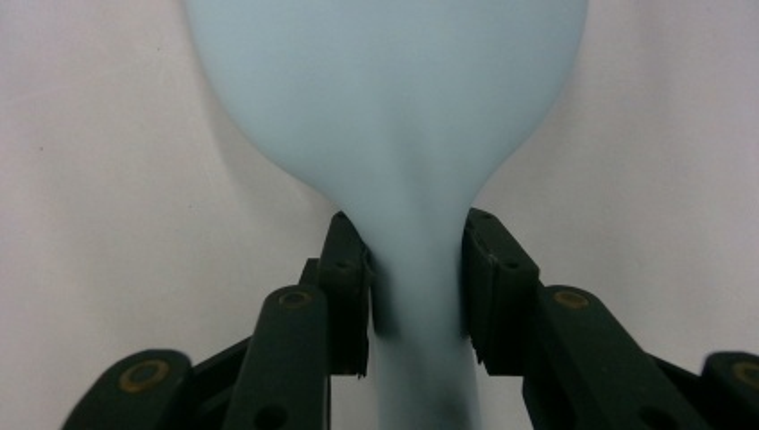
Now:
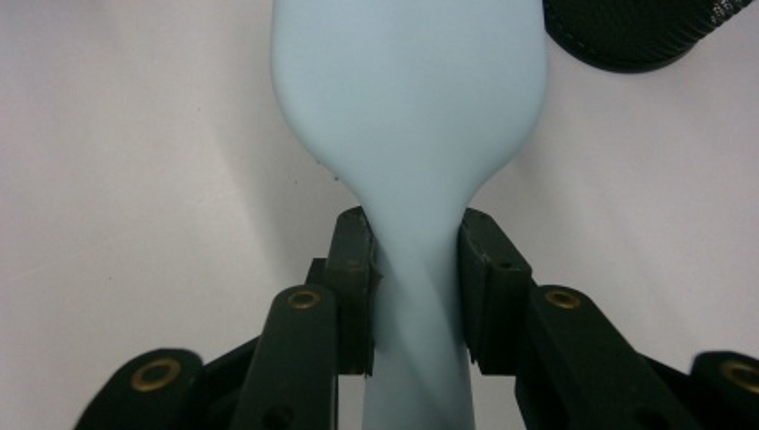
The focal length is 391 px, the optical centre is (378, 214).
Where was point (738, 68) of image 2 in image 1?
out of view
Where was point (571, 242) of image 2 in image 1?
[686, 187]
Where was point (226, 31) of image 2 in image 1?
out of view
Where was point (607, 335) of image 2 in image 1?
on the gripper
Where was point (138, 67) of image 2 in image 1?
out of view
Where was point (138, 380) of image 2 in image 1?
on the gripper
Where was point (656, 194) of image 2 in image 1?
out of view
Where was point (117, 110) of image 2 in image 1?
out of view
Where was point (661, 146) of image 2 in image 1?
out of view
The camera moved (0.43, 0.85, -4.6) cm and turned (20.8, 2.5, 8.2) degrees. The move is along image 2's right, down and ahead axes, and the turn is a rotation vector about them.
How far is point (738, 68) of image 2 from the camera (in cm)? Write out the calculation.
In image 1: out of view, so can't triangulate
Depth by eye ≈ 17.2 cm
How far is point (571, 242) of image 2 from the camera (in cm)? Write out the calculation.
In image 1: (686, 187)
Lens distortion: small
Without the rotation = (686, 187) rotated by (-20.8, -2.5, -8.2) degrees = (669, 287)
Shift in x = 669 − 571 = 98 px
Pixels from centre = 669 − 378 = 291 px
Depth = (focal length × move right − pixels from centre × move ahead) ÷ shift = (391 × 0.43 − 291 × (-4.6)) ÷ 98 = (168.13 − (-1338.6)) ÷ 98 = 1506.73 ÷ 98 = 15.4 cm
